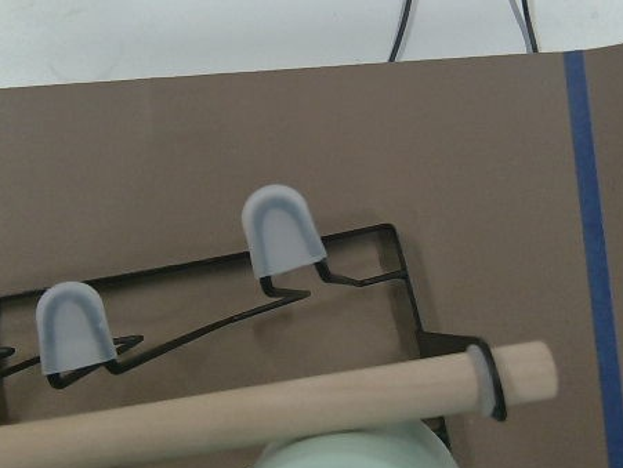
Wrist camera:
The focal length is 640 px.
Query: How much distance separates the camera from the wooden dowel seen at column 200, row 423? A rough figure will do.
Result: 16 centimeters.
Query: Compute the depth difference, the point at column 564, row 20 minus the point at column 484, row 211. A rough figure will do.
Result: 11 centimeters.
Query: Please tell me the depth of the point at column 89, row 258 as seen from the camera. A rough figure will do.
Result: 35 centimeters.
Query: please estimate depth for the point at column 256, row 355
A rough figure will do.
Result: 33 centimeters.
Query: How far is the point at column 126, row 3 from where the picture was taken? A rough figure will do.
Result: 47 centimeters.
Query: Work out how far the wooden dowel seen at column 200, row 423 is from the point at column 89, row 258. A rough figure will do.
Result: 21 centimeters.
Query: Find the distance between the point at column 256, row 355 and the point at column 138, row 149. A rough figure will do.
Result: 13 centimeters.
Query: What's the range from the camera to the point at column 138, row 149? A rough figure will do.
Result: 35 centimeters.
